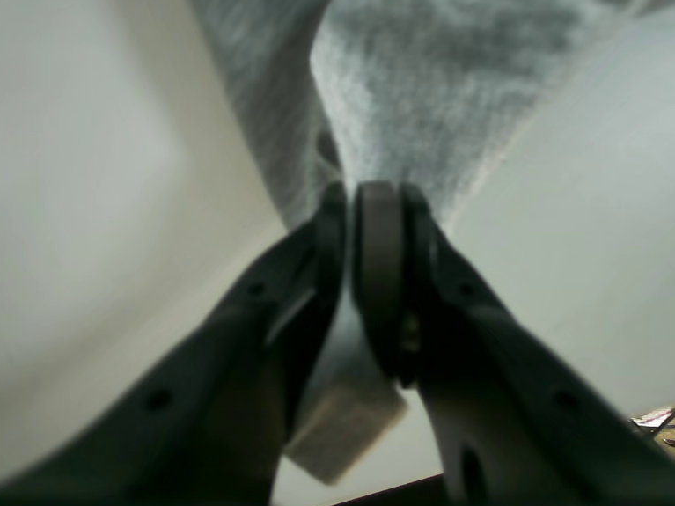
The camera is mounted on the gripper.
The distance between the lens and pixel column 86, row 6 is 18.1 centimetres.
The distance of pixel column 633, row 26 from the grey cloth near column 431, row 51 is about 6.7 centimetres.
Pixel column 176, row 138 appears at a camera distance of 18.3 centimetres.
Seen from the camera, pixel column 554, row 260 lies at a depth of 16.3 centimetres.
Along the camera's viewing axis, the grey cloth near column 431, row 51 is 14.4 centimetres out.
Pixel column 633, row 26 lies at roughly 14.5 centimetres from the camera.
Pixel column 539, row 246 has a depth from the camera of 16.3 centimetres.
